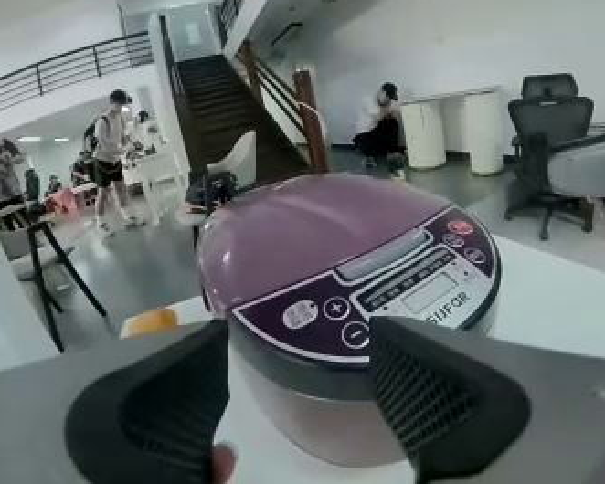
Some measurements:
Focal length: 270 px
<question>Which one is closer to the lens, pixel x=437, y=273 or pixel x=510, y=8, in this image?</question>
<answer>pixel x=437, y=273</answer>
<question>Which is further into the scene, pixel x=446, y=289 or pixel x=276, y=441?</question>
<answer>pixel x=276, y=441</answer>
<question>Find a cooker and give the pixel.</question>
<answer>x=344, y=293</answer>
